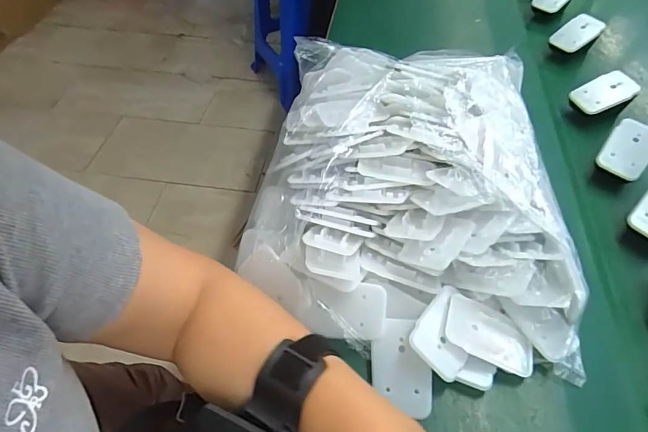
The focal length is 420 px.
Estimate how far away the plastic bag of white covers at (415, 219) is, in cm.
38.9
